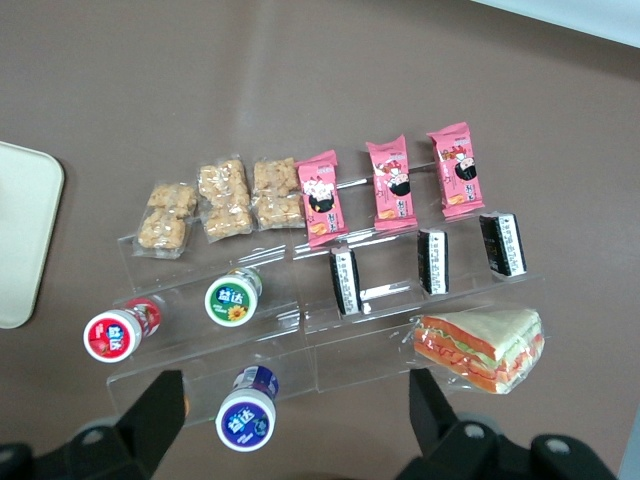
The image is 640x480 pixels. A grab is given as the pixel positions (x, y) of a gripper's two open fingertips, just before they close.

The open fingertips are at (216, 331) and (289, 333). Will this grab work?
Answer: No

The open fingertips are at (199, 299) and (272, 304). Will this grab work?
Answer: Yes

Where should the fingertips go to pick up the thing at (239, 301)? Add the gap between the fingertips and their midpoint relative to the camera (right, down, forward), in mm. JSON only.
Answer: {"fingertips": [[211, 274], [259, 318]], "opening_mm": 75, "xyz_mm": [-103, 65, 448]}

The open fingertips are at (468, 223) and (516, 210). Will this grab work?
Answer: Yes

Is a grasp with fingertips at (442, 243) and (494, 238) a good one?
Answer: No

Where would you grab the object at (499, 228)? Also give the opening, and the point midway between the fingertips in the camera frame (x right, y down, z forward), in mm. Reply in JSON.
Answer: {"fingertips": [[471, 242], [527, 260]], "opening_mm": 79, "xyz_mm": [228, 14, 499]}

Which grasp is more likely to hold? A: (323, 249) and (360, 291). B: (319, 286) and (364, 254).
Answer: B

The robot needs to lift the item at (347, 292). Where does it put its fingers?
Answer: [[323, 281], [364, 277]]

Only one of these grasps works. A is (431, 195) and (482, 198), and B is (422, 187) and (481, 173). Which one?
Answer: B

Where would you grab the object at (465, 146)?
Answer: [[422, 181], [478, 167]]

